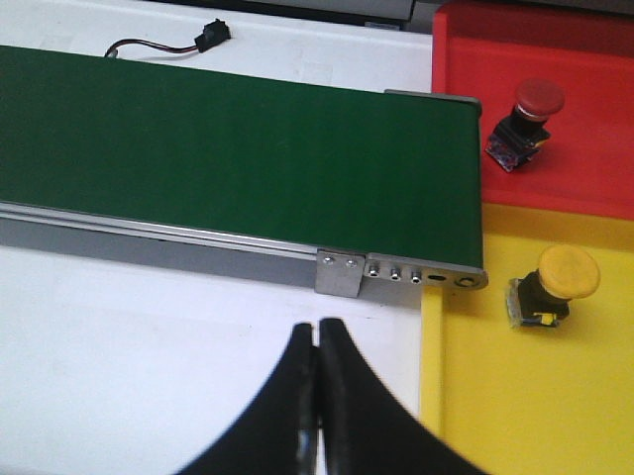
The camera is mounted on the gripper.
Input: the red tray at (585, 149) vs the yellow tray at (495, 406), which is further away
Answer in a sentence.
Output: Between the red tray at (585, 149) and the yellow tray at (495, 406), the one lying at greater depth is the red tray.
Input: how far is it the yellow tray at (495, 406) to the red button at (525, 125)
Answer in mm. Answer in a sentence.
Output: The yellow tray at (495, 406) and the red button at (525, 125) sit about 221 mm from each other.
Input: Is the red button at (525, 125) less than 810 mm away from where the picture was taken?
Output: Yes
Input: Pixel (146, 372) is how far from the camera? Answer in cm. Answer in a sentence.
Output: The camera sees pixel (146, 372) at a depth of 35.1 cm.
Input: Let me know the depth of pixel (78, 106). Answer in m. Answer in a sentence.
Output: In this image, the depth of pixel (78, 106) is roughly 0.387 m.
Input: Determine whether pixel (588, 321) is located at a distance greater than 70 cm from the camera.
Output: No
